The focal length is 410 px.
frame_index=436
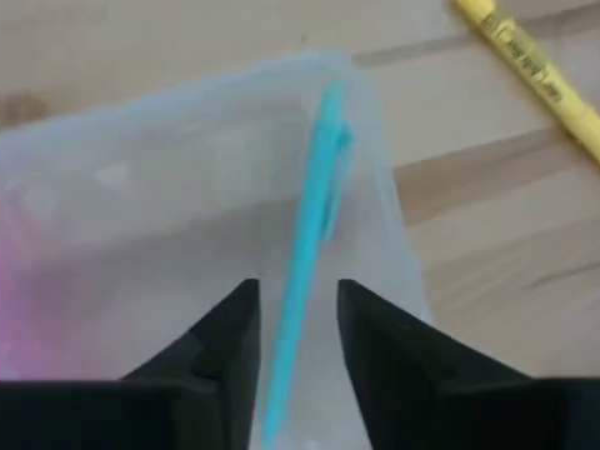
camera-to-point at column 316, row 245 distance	6.6 inches.
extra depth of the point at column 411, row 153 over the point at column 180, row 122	1.1 inches.
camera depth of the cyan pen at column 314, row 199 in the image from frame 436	6.3 inches.
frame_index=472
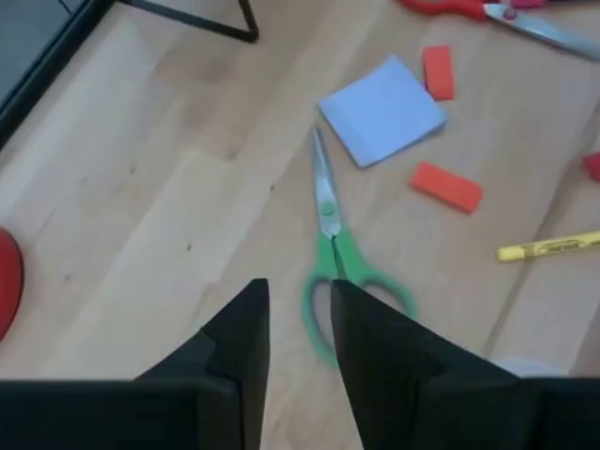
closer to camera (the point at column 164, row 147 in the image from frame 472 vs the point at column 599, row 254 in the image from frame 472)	The point at column 599, row 254 in the image from frame 472.
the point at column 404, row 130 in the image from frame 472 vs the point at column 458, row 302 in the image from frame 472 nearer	The point at column 458, row 302 in the image from frame 472.
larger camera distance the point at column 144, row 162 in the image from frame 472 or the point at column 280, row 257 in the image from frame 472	The point at column 144, row 162 in the image from frame 472.
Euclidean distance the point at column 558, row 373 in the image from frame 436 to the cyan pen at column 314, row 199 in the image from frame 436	6.4 inches.
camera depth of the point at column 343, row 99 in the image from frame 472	13.8 inches.
